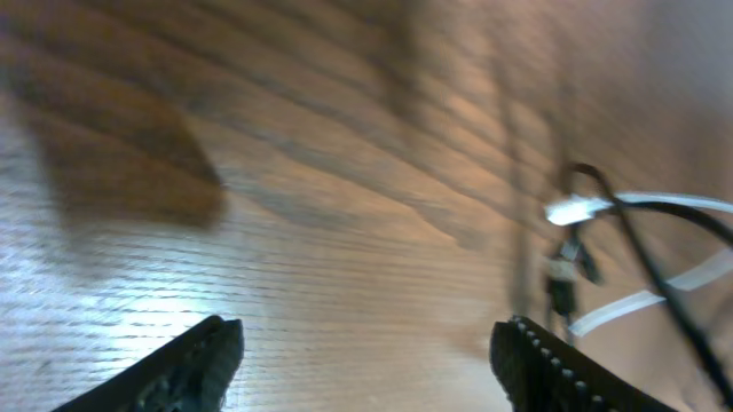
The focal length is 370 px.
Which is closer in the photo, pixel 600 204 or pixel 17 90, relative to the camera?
pixel 17 90

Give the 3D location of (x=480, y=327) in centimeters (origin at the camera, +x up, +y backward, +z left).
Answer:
(-6.8, -20.7, -6.2)

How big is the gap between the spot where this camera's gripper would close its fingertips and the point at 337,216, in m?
0.052

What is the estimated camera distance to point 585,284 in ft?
0.838

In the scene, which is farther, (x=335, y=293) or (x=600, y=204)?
(x=600, y=204)

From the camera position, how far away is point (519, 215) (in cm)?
19.1

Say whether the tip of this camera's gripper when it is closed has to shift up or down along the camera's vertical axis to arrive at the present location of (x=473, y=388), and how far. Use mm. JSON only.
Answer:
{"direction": "down", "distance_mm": 77}

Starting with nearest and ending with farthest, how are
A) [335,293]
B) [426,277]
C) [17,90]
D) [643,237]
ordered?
[17,90] < [335,293] < [426,277] < [643,237]

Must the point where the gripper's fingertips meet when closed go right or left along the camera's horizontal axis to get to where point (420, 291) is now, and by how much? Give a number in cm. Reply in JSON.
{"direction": "right", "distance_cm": 2.5}

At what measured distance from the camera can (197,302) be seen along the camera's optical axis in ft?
0.394

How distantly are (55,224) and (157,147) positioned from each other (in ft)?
0.104

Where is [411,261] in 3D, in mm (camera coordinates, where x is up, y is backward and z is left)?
(-24, -163, -18)

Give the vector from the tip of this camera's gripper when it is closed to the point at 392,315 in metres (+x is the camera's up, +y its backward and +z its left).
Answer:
(-0.016, -0.073, -0.011)

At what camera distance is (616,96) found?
201 mm

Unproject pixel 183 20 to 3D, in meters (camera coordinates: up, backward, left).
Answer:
(0.047, -0.094, 0.047)

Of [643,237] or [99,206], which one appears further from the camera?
[643,237]

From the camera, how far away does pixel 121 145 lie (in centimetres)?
9.6

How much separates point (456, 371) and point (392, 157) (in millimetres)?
138

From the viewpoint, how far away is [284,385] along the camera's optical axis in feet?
0.491

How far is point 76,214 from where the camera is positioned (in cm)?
9.6

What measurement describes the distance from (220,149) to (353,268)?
6.8cm

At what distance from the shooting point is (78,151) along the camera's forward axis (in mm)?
92

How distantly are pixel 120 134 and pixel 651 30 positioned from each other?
250 mm

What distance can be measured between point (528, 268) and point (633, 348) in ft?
0.777

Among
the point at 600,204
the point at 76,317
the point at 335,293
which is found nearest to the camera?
the point at 76,317

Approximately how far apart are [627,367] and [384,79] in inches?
15.59

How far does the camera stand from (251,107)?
10.9cm
